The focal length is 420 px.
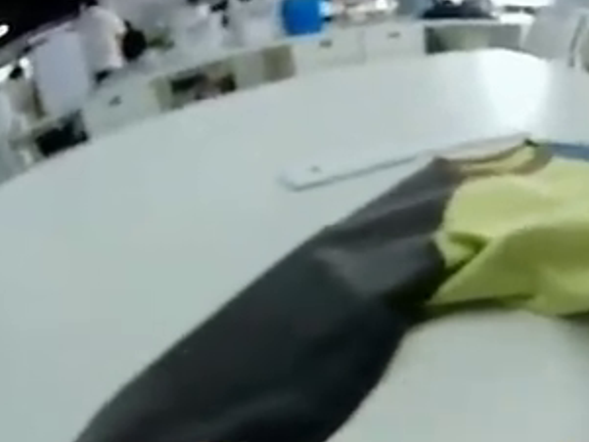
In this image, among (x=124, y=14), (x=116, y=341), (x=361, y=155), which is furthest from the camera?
(x=124, y=14)

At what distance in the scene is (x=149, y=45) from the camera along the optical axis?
5065 millimetres

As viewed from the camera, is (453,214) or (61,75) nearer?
(453,214)

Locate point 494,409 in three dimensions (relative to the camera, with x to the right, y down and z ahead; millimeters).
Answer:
(89, 85, 159)

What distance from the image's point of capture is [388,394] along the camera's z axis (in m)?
0.183

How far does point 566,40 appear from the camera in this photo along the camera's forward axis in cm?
204.2

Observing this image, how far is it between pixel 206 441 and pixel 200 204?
10.94 inches

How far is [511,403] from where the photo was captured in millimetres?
159

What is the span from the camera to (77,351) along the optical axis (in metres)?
0.262

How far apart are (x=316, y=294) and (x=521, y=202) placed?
0.187 meters

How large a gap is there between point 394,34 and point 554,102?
1.964 meters

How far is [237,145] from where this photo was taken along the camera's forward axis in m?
0.561

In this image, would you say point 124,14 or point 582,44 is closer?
point 582,44

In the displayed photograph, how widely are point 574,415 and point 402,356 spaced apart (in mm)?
93

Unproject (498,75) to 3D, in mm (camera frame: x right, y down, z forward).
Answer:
(395, -313, 743)

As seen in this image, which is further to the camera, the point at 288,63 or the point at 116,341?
the point at 288,63

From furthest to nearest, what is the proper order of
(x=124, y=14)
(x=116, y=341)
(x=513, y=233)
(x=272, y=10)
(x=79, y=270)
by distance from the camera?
(x=124, y=14)
(x=272, y=10)
(x=79, y=270)
(x=116, y=341)
(x=513, y=233)

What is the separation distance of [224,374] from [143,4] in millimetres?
6511

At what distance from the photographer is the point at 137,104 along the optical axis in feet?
6.749

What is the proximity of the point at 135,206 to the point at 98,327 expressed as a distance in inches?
8.11

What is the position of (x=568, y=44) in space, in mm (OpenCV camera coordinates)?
(1628, -1205, 2047)

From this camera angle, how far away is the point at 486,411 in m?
0.159

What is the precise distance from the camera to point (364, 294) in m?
0.240
